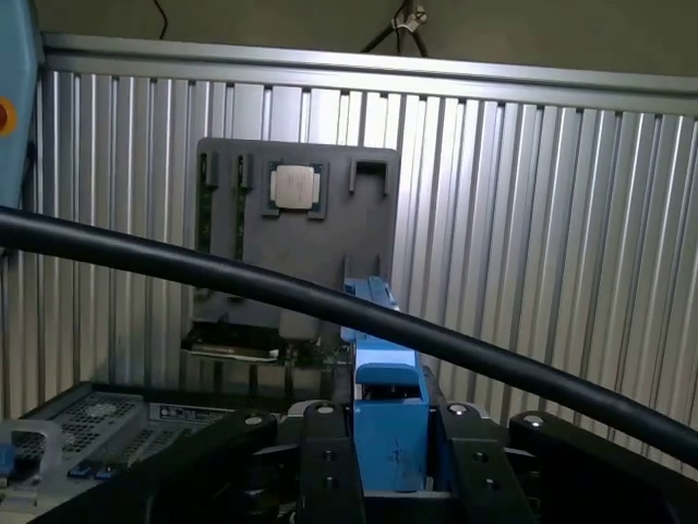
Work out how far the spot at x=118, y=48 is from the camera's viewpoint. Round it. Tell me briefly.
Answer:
Measured from the camera, the spot at x=118, y=48 is 17 in away.
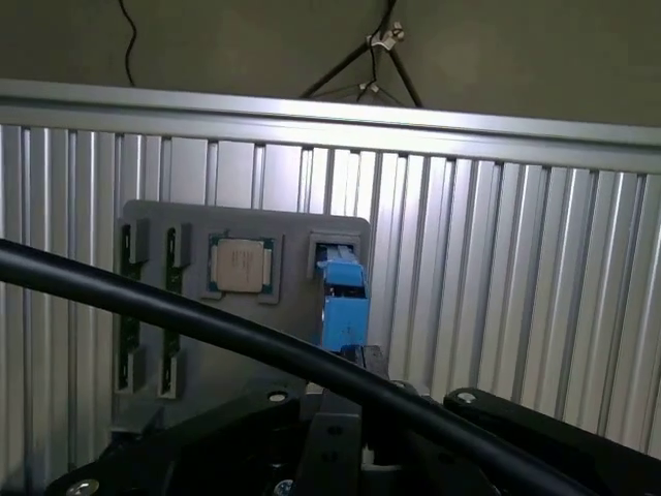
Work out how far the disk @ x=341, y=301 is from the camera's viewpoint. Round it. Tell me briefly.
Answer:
Measured from the camera, the disk @ x=341, y=301 is 7 in away.
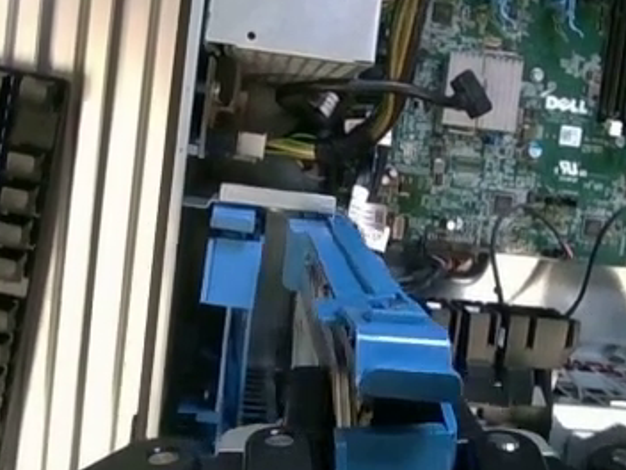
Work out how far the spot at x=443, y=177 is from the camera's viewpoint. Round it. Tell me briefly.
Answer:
Measured from the camera, the spot at x=443, y=177 is 16 in away.
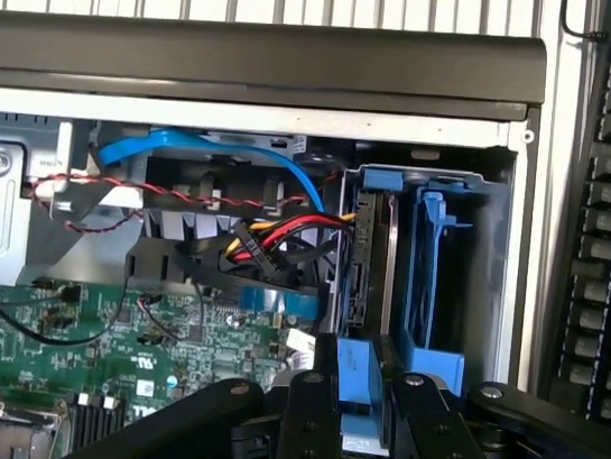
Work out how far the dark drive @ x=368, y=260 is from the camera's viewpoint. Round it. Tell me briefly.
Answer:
Measured from the camera, the dark drive @ x=368, y=260 is 8 in away.
